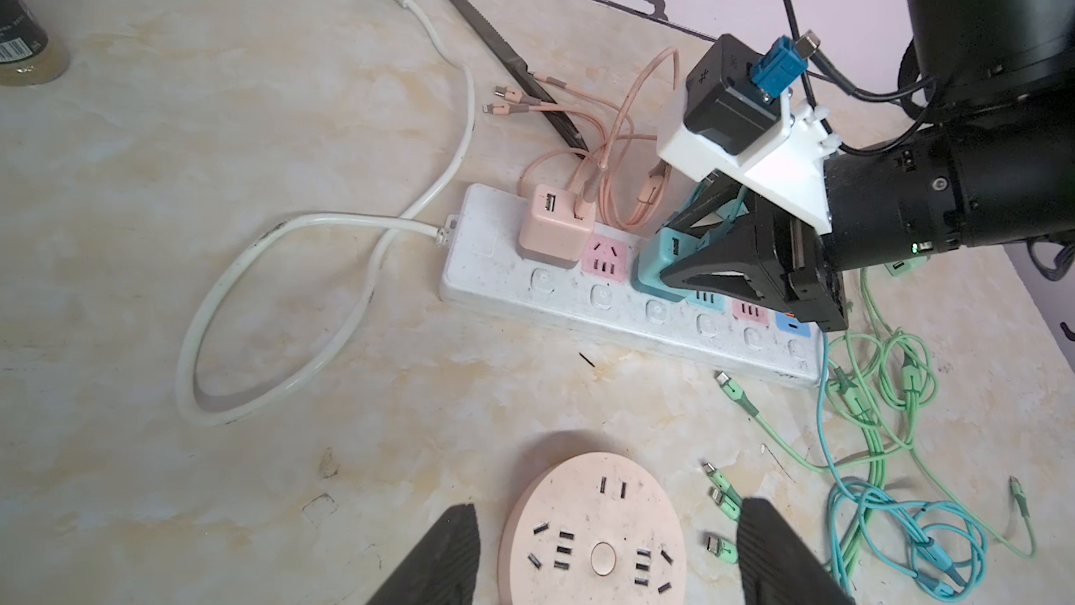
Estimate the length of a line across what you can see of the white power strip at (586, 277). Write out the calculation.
Physical size ≈ 29.5 cm
Edge pixels: (450, 238), (819, 344)
Apparent size = √((819 − 450)² + (344 − 238)²) = 384 px
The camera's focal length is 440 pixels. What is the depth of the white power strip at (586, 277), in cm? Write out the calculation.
Depth = focal length × physical size ÷ apparent size = 440 × 29.5 ÷ 384 = 33.8 cm
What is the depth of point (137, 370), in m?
0.217
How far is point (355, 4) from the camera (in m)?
0.370
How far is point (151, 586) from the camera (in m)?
0.189
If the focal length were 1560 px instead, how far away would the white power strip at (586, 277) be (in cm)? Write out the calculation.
Depth = focal length × physical size ÷ apparent size = 1560 × 29.5 ÷ 384 = 119.8 cm
